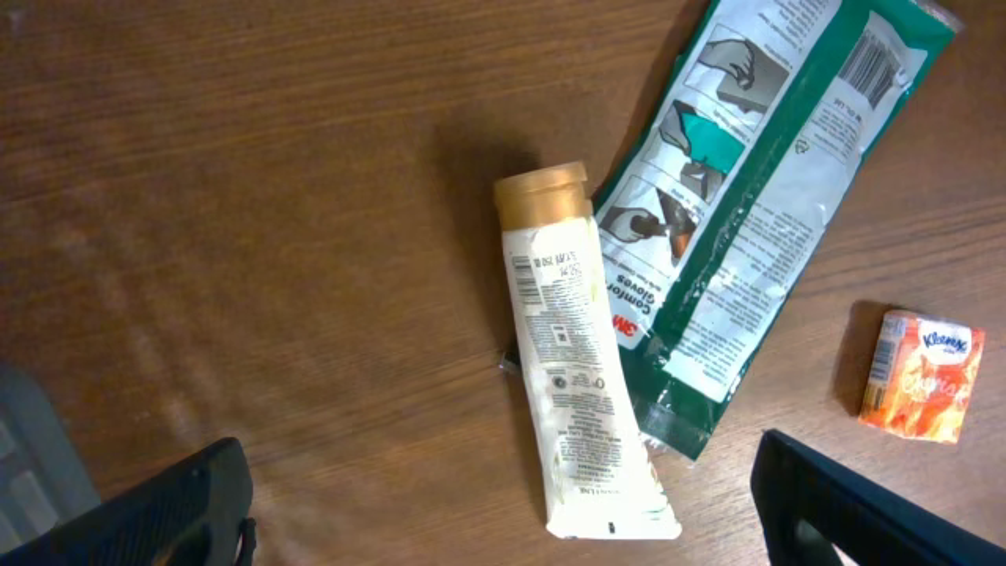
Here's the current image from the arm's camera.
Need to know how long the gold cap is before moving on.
4.2 centimetres
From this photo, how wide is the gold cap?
2.6 centimetres
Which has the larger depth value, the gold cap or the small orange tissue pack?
the small orange tissue pack
